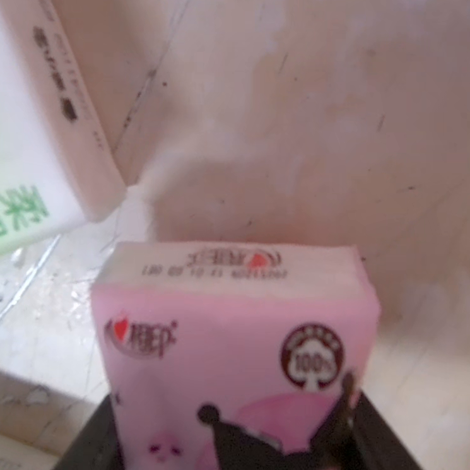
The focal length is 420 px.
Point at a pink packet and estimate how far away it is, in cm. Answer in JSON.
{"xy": [235, 331], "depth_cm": 6.7}
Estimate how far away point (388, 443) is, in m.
0.07
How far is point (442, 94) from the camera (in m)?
0.10
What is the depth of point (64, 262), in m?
0.11
